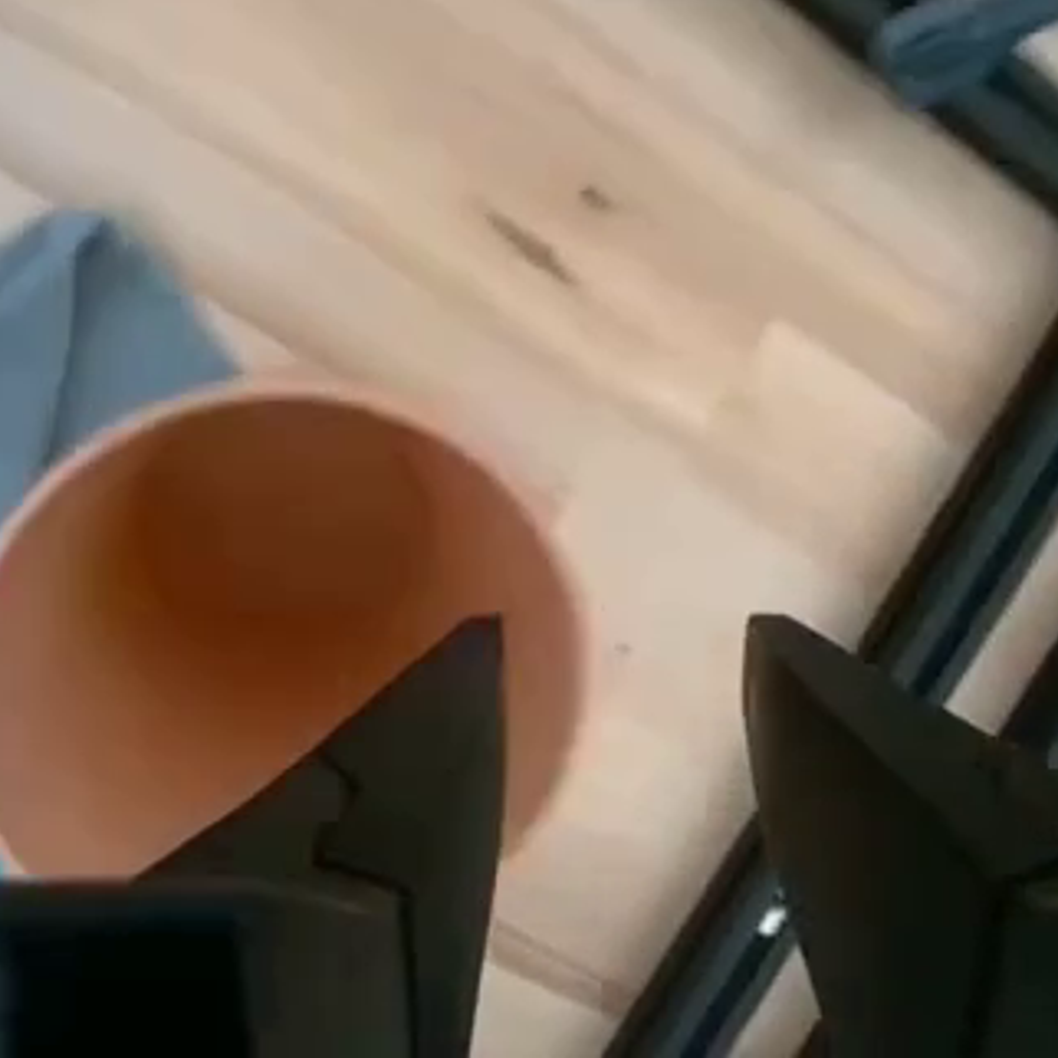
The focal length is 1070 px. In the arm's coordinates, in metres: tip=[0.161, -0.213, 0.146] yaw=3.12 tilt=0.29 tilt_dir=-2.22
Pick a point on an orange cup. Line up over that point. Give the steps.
Orange cup: pixel (238, 563)
Going straight down, the gripper lands at: (468, 465)
Error right in the image ≈ -0.055 m
Error up in the image ≈ -0.020 m
Image right, in the arm's axes = (cos(yaw), sin(yaw)) = (cos(3.12), sin(3.12)) = (-1.000, 0.022)
Image up, in the arm's axes = (-sin(yaw), cos(yaw)) = (-0.022, -1.000)
Move = error right × image right + error up × image up = -0.055 × (-1.000, 0.022) + (-0.020) × (-0.022, -1.000) = (0.055, 0.019) m
Target = tip + move = (0.161, -0.213) + (0.055, 0.019) = (0.216, -0.194) m
Distance to move = √(0.055² + 0.019²) = 0.058 m
Lined up already (within 0.02 m)? 0.058 ≥ 0.02, so no
